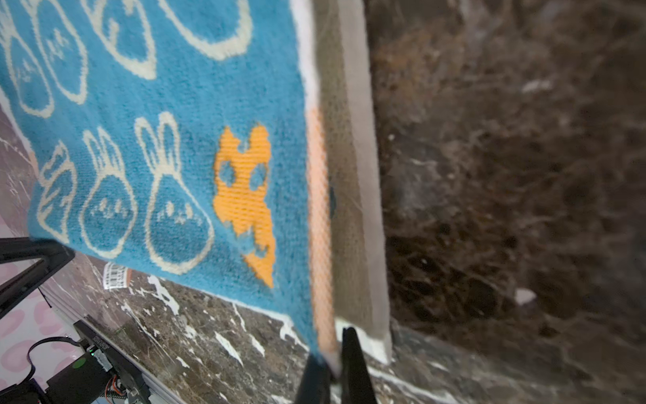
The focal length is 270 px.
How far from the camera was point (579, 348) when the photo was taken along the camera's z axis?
0.224ft

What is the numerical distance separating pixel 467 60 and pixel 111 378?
57.4 centimetres

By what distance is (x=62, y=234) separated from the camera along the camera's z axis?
0.182 meters

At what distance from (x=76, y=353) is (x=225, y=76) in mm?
903

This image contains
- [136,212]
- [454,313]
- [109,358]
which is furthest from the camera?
[109,358]

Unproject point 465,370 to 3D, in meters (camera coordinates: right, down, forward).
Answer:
(0.049, 0.054, 0.091)

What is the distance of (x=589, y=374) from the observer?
0.070 meters

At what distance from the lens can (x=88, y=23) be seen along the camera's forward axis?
0.362 feet

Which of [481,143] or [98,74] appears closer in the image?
[481,143]

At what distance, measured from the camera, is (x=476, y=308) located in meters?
0.079

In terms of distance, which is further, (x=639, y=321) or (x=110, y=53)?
(x=110, y=53)

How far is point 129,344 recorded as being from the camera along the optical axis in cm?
35.8

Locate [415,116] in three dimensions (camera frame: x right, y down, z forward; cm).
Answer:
(2.4, -2.1, 6.7)

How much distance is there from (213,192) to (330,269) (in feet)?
0.194

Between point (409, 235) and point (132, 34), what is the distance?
0.120 metres

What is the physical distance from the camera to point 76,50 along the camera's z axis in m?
0.123

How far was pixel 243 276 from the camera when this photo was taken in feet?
0.385

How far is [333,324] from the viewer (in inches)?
3.00

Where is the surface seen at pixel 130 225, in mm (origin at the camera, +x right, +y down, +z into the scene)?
(-107, 12, 154)

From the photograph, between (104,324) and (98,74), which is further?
(104,324)

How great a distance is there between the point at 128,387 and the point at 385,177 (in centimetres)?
54.6

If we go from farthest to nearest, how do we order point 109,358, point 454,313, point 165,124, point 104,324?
point 109,358
point 104,324
point 165,124
point 454,313

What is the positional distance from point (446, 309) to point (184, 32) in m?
0.118
